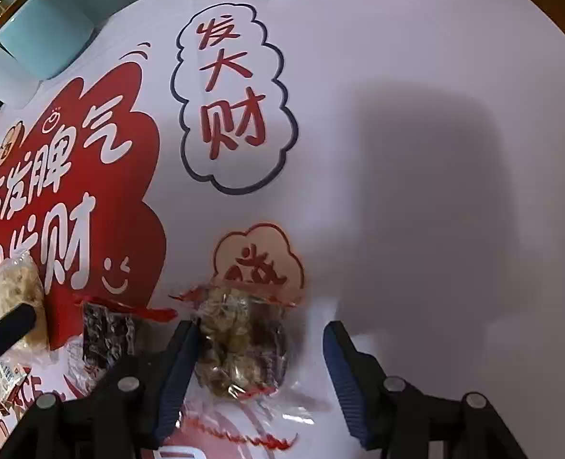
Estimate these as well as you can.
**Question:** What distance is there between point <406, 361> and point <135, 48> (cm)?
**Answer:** 34.4 centimeters.

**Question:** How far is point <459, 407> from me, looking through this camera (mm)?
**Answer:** 61 millimeters.

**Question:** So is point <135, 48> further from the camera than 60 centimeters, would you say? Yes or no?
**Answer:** No.

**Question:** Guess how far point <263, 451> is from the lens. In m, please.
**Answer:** 0.119 meters.

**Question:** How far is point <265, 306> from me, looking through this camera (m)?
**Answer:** 0.116 meters.

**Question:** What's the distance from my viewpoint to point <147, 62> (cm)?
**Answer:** 21.8 centimeters.

